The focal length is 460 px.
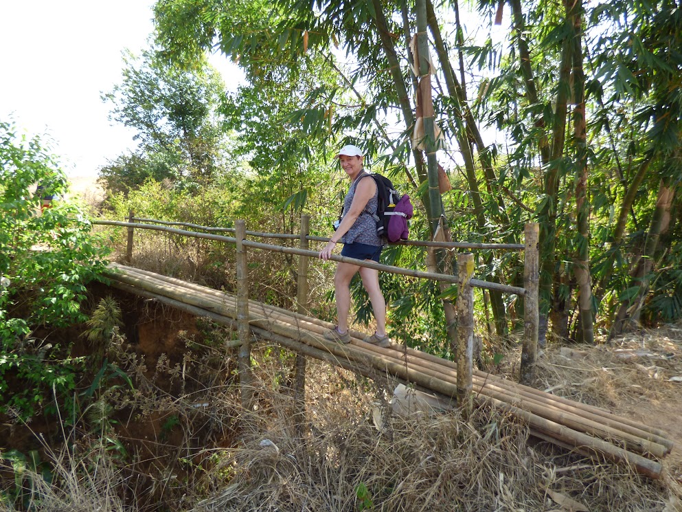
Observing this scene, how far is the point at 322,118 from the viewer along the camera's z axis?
4.38 meters

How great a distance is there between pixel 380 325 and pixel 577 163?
215cm

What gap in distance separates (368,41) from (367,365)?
11.1 ft

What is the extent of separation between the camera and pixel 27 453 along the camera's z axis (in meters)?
4.59

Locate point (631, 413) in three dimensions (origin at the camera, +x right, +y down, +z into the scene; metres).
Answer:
(1.97, 1.07, 3.11)

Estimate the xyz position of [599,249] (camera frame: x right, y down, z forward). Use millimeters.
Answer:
(2836, -75, 5031)

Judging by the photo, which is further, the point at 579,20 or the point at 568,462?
the point at 579,20

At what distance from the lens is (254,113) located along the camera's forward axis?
6.50 m

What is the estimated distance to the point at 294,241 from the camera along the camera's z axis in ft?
23.4

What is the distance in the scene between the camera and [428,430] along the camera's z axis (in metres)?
2.41

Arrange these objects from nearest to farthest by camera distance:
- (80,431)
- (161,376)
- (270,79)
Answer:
(80,431), (161,376), (270,79)

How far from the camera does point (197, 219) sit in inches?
324

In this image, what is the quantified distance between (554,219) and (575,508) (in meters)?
2.68

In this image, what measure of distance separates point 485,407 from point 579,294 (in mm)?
2675

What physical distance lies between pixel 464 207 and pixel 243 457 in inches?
114

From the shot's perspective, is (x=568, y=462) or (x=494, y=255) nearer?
(x=568, y=462)

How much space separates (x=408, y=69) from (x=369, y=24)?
641 millimetres

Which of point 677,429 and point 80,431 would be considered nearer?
point 677,429

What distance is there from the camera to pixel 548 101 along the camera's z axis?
3.78m

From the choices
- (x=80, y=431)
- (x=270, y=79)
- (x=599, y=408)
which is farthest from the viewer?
(x=270, y=79)

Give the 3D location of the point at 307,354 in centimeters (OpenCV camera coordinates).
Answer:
(-25, 72, 336)

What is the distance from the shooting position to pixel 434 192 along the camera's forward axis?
3.67m

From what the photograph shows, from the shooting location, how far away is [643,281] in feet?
15.0
